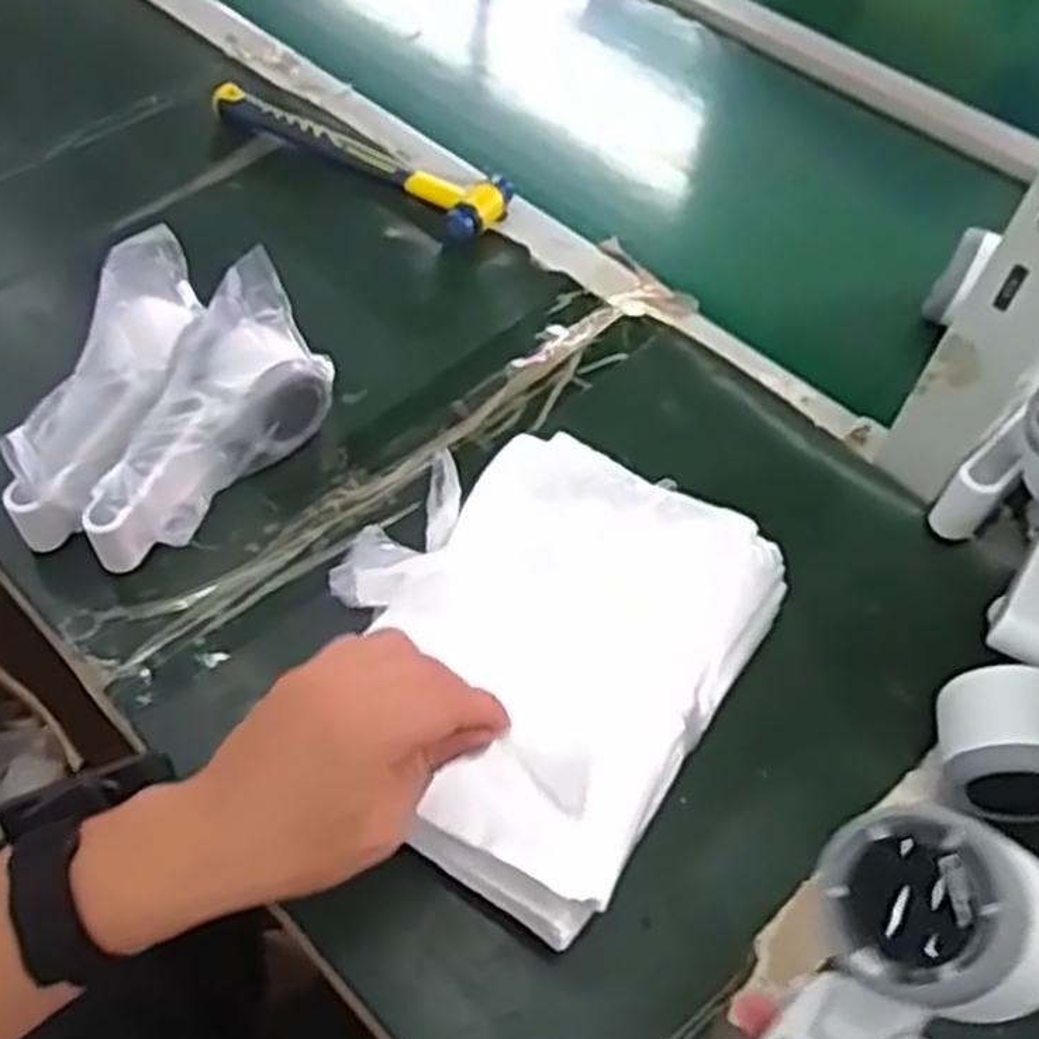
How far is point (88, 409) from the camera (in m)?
0.543
